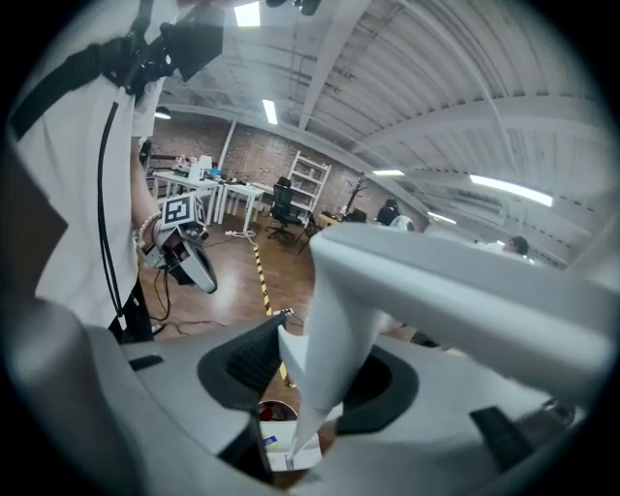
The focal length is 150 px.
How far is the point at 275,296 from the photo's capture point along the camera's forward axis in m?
1.534

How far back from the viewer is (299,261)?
2470mm

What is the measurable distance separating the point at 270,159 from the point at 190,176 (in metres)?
2.828

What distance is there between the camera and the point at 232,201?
3.236 metres

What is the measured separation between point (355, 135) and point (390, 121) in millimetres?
1303

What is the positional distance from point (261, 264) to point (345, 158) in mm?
4239

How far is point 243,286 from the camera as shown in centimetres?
147.1

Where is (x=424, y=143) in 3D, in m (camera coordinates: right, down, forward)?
(2.311, -2.056, 2.112)

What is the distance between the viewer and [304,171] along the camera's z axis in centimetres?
416.1

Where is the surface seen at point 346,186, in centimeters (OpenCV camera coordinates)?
(125.6, -204.8, 472.3)

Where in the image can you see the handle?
[436, 292]

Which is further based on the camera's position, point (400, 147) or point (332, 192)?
point (332, 192)

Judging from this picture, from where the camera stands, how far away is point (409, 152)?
2.753 metres

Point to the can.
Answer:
(273,412)

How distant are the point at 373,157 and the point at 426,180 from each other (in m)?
1.753

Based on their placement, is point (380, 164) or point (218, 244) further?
point (380, 164)

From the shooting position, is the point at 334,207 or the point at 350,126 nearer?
the point at 350,126

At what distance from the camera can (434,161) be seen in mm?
2447

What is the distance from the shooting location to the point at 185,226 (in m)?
0.225
